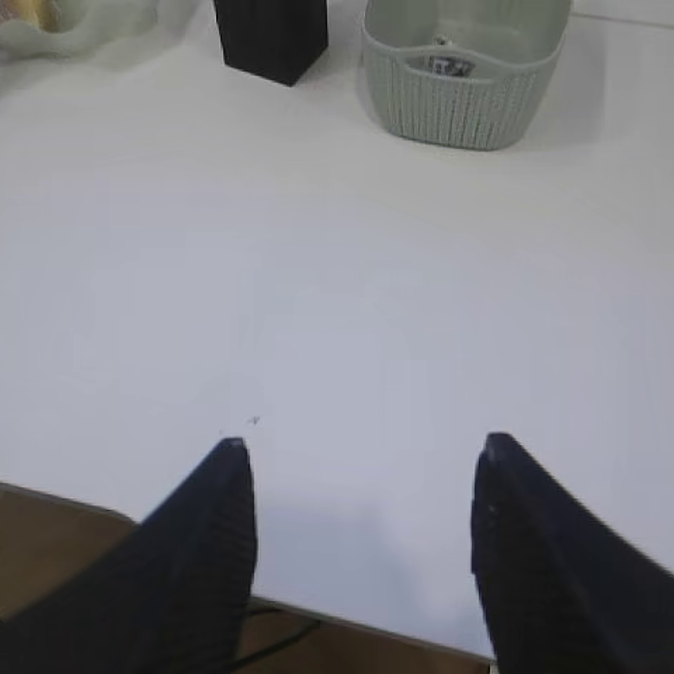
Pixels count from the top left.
> How far off is the basket seen at 464,106 from the hand's fingertips, in inches? Leave out the unit.
17.3
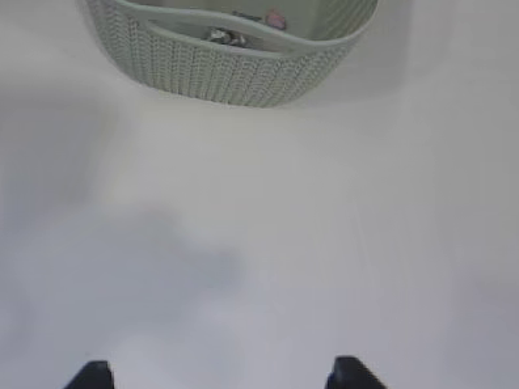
> How far off is the basket seen at 152,12 from the hand's fingertips, in inches? Leave out the unit.
8.4
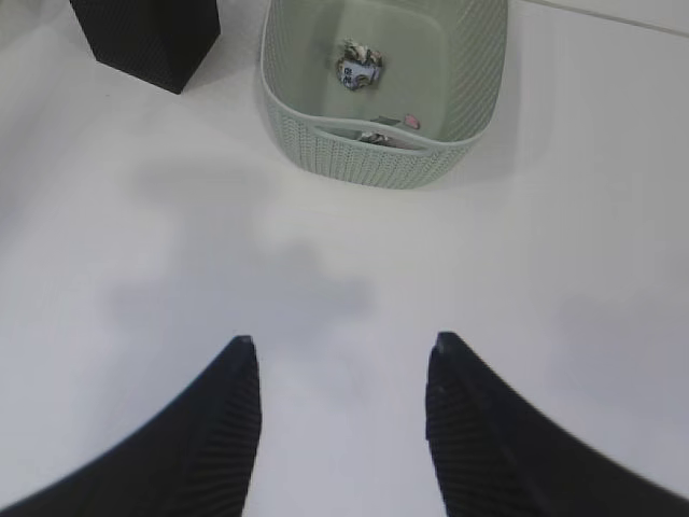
> How far off is the basket seen at 441,47 from the hand's fingertips, in inches? Leave out the unit.
15.4
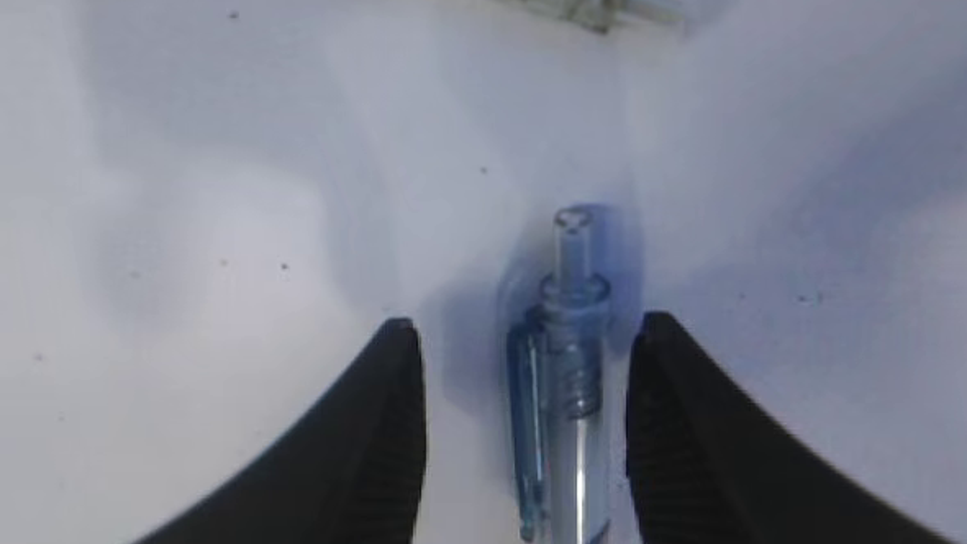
> How far off is the grey pen seen at 554,348 from the hand's fingertips, in inches? Leave out the unit.
0.2
